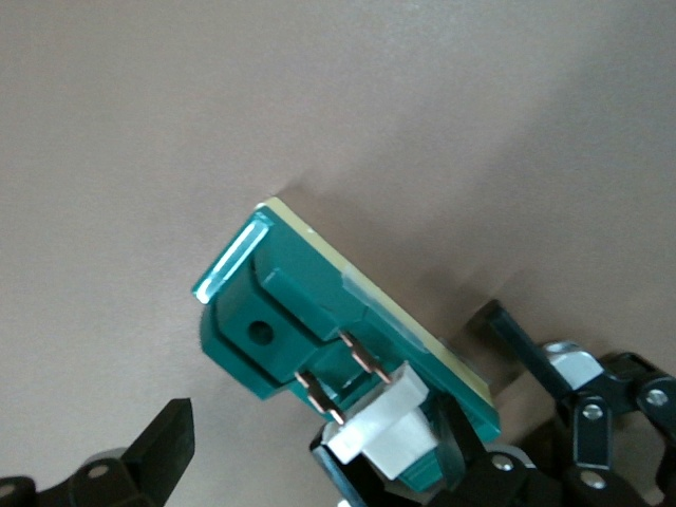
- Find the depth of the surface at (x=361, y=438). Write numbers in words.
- one hundred thirty-five millimetres
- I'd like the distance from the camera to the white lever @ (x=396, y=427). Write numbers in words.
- one hundred thirty-four millimetres
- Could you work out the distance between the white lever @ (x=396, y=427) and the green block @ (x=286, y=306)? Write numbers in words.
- fifty-four millimetres
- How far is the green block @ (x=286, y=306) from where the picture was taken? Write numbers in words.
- one hundred twenty-five millimetres
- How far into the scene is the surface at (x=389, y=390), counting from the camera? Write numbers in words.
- one hundred thirty-two millimetres
